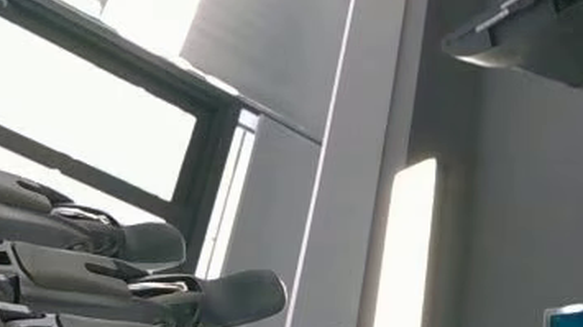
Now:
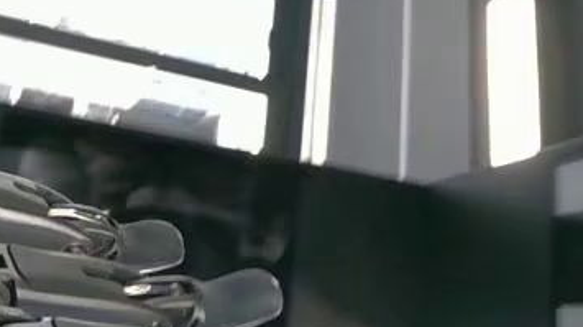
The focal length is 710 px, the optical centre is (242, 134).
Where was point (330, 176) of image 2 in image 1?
out of view
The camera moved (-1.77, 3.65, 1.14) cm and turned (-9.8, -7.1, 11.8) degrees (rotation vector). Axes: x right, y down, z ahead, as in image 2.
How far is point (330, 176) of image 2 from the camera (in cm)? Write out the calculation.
Same point in image 1: out of view, so can't triangulate
Depth by eye ~ 58.9 cm
